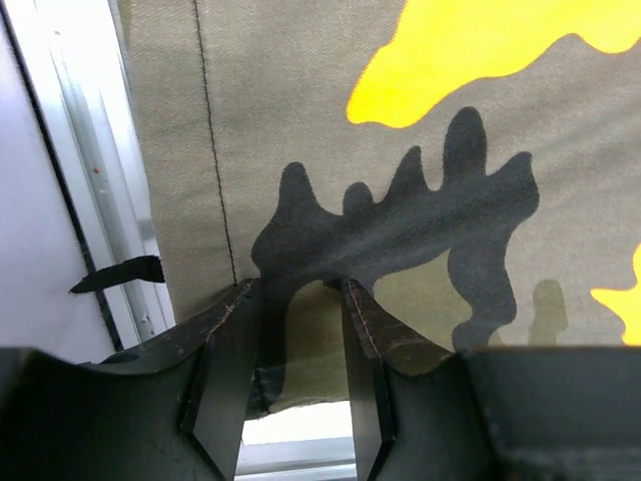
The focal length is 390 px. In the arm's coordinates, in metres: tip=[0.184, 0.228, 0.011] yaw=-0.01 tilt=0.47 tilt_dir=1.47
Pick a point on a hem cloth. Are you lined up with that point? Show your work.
Hem cloth: pixel (299, 341)
Spot straight below the gripper: (298, 288)
Gap right in the image ≈ 0.000 m
Gap up in the image ≈ -0.025 m
Image right, in the arm's axes = (cos(yaw), sin(yaw)) = (cos(-0.01), sin(-0.01)) = (1.000, -0.010)
Image up, in the arm's axes = (-sin(yaw), cos(yaw)) = (0.010, 1.000)
Move = gap right × image right + gap up × image up = 0.000 × (1.000, -0.010) + (-0.025) × (0.010, 1.000) = (0.000, -0.025) m
Goal = tip + move = (0.184, 0.228) + (0.000, -0.025) = (0.184, 0.203) m
Distance to move = √(0.000² + (-0.025)²) = 0.025 m
Lined up (within 0.02 m)? 0.025 ≥ 0.02, so no
